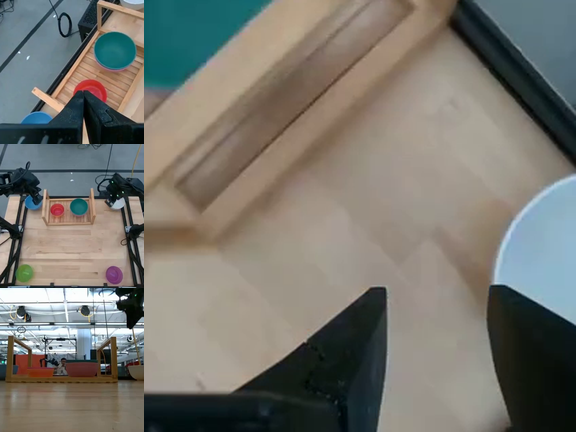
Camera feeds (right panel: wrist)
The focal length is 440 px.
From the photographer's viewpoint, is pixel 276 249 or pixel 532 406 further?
pixel 276 249

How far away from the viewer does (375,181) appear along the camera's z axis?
0.345 meters

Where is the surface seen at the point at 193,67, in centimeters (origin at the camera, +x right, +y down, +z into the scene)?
(-11.2, -10.1, 30.8)

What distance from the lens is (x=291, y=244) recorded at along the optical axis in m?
0.346

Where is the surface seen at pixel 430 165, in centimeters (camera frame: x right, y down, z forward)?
(5.6, -4.0, 34.4)

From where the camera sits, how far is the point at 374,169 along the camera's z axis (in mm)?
345

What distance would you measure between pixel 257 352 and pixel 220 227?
103mm

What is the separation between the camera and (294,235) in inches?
13.62

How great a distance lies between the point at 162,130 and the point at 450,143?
0.732 feet

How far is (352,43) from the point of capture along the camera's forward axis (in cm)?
34.3

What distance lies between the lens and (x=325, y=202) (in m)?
0.346

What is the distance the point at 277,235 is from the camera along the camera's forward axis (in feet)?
1.137

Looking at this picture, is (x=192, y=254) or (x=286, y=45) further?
(x=192, y=254)

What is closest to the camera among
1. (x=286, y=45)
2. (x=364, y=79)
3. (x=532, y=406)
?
(x=532, y=406)

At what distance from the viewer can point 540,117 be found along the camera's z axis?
0.333 meters

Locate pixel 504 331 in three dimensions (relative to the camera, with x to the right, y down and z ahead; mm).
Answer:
(31, 25, 90)

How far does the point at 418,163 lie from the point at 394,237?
0.200ft

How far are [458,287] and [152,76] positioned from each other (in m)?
0.260

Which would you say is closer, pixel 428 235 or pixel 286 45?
pixel 286 45

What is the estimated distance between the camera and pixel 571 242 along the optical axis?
1.021ft

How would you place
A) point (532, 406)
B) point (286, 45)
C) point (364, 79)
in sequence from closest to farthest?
point (532, 406) → point (286, 45) → point (364, 79)

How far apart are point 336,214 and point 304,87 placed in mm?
101

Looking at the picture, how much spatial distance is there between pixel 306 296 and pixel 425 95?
0.603 feet
